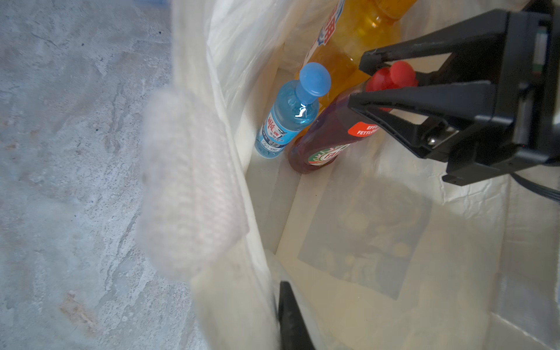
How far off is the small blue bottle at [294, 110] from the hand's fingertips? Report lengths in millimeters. 160 millimeters.
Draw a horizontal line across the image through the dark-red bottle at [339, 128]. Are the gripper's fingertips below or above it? Below.
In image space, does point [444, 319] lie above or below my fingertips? Below.
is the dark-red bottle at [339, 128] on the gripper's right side Yes.
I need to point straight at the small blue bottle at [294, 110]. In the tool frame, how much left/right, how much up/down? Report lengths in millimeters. Right by 19 millimeters; up by 55 millimeters.
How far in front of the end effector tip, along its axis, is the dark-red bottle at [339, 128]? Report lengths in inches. 4.9 inches.
